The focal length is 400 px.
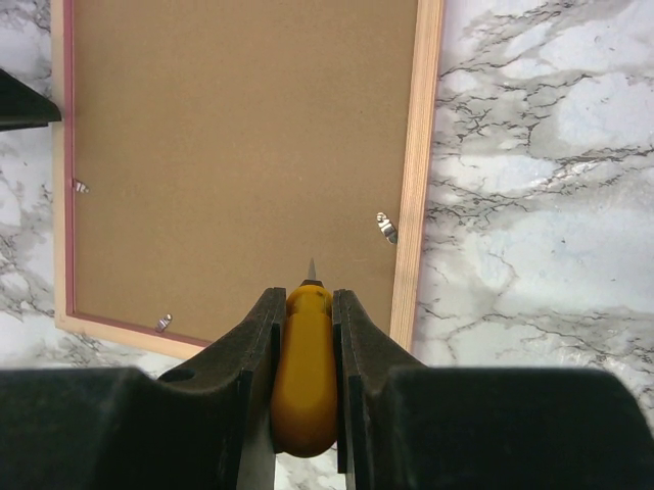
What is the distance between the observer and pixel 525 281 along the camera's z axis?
257 millimetres

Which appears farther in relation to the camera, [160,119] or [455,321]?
[160,119]

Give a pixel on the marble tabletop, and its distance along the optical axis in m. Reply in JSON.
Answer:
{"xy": [542, 204], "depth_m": 0.250}

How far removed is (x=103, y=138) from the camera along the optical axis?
0.35 meters

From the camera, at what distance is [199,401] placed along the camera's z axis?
2.01 inches

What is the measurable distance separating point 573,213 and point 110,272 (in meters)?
0.37

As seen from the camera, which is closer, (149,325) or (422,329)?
(422,329)

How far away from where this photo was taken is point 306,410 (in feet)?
0.28

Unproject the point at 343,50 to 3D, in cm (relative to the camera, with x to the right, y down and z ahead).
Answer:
(1.0, -13.5, 27.3)

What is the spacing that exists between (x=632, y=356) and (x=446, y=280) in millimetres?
118

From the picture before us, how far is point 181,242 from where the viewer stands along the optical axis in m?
0.33

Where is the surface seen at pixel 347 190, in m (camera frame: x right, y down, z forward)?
(0.013, -0.040, 0.281)

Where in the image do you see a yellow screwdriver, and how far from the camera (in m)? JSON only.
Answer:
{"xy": [304, 383], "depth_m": 0.094}

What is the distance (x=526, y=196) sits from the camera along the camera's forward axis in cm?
25.2

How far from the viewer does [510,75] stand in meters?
0.25

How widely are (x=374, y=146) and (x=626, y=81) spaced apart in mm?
151

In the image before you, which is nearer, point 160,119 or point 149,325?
point 160,119

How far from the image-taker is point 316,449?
0.09 metres

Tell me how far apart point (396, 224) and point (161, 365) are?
25.3cm
